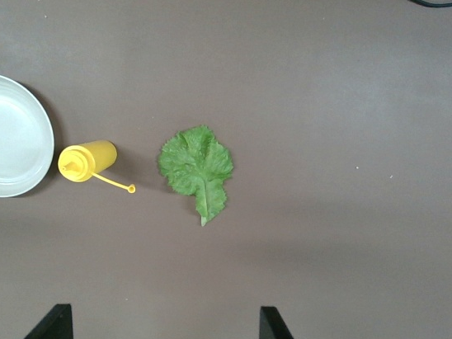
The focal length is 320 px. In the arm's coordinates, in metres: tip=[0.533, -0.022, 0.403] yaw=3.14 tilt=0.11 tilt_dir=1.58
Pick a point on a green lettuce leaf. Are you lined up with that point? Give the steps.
Green lettuce leaf: pixel (196, 165)
Where the gripper would land: (180, 183)
Error right in the image ≈ 0.027 m
Error up in the image ≈ 0.029 m
Image right, in the arm's axes = (cos(yaw), sin(yaw)) = (cos(3.14), sin(3.14)) = (-1.000, 0.002)
Image up, in the arm's axes = (-sin(yaw), cos(yaw)) = (-0.002, -1.000)
Move = error right × image right + error up × image up = 0.027 × (-1.000, 0.002) + 0.029 × (-0.002, -1.000) = (-0.027, -0.029) m
Target = tip + move = (0.533, -0.022) + (-0.027, -0.029) = (0.506, -0.051) m
Distance to move = √((-0.027)² + (-0.029)²) = 0.040 m
Lined up (within 0.02 m)? 0.040 ≥ 0.02, so no
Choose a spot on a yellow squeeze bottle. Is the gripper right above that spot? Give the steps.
Yellow squeeze bottle: pixel (81, 162)
Where the gripper would land: (180, 183)
Error right in the image ≈ -0.122 m
Error up in the image ≈ 0.050 m
Image right, in the arm's axes = (cos(yaw), sin(yaw)) = (cos(3.14), sin(3.14)) = (-1.000, 0.002)
Image up, in the arm's axes = (-sin(yaw), cos(yaw)) = (-0.002, -1.000)
Move = error right × image right + error up × image up = -0.122 × (-1.000, 0.002) + 0.050 × (-0.002, -1.000) = (0.122, -0.050) m
Target = tip + move = (0.533, -0.022) + (0.122, -0.050) = (0.655, -0.072) m
Distance to move = √(0.122² + (-0.050)²) = 0.132 m
Lined up (within 0.02 m)? 0.132 ≥ 0.02, so no
